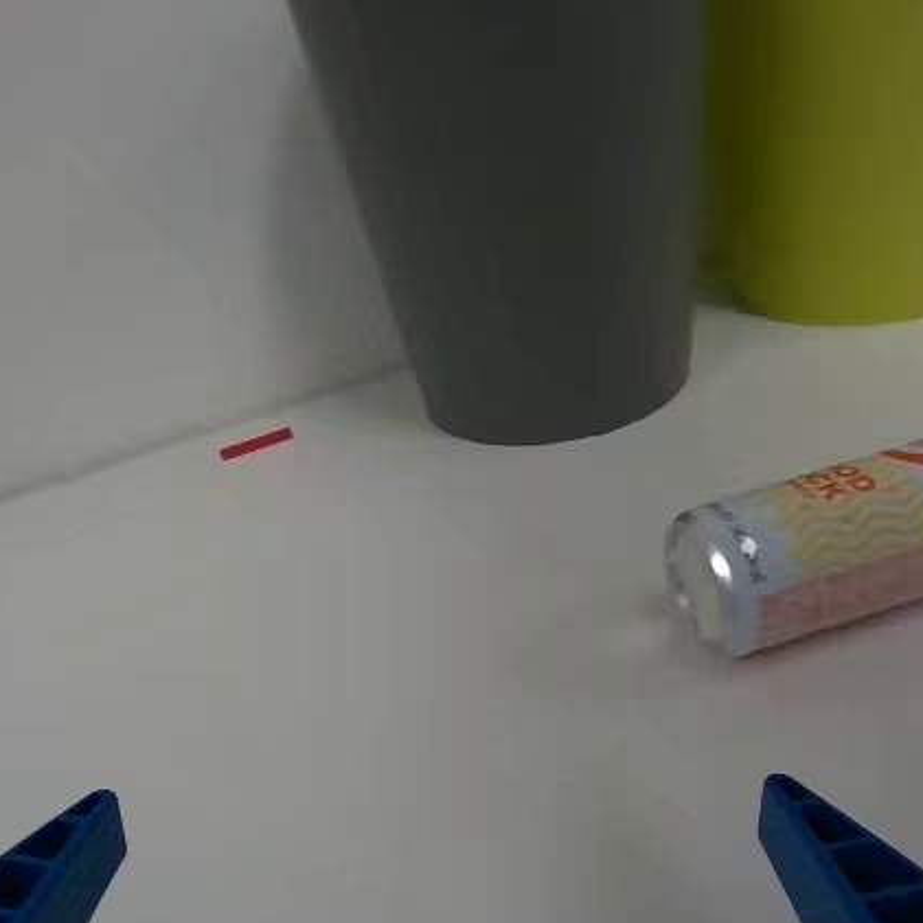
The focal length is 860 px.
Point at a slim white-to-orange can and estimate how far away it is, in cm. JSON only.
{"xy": [834, 551], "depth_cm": 27.3}
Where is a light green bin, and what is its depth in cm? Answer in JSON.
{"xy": [847, 99], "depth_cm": 42.7}
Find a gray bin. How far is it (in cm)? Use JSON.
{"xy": [529, 187], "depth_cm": 37.6}
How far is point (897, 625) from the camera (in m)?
0.299
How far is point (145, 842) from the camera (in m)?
0.285
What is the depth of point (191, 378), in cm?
54.3
